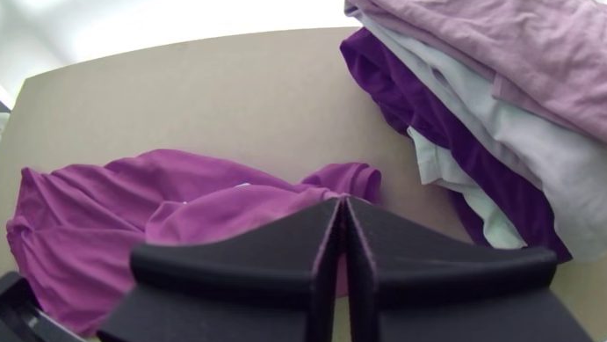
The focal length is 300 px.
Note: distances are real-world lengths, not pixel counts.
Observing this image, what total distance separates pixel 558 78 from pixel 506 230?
0.162 meters

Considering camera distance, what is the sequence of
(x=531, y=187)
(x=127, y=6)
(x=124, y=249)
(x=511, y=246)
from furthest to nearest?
1. (x=127, y=6)
2. (x=124, y=249)
3. (x=511, y=246)
4. (x=531, y=187)

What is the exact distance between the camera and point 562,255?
17.6 centimetres

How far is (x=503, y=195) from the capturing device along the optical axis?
0.205 meters

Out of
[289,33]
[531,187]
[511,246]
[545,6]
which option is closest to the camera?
[545,6]

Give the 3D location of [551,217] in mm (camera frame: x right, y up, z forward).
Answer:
(185, -44, 171)

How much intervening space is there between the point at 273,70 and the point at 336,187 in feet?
0.641

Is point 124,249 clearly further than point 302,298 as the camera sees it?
Yes

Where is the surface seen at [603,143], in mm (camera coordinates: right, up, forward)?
(186, 8, 118)

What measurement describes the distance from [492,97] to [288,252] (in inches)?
7.41

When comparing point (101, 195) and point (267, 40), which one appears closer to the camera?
point (101, 195)

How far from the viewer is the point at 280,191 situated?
26.6 centimetres

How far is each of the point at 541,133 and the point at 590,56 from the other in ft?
0.207

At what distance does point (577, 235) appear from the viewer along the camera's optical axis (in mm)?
133

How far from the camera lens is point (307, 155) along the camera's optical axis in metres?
0.339

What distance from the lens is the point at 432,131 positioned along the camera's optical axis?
0.239 m

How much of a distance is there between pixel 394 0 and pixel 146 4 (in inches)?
19.58

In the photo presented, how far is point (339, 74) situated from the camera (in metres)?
0.372

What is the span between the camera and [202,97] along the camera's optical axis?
0.394 m

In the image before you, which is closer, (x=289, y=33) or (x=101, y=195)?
(x=101, y=195)

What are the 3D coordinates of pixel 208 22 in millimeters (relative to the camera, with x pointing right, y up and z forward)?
(-171, 245, 455)

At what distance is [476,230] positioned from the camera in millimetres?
268

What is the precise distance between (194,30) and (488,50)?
457 mm
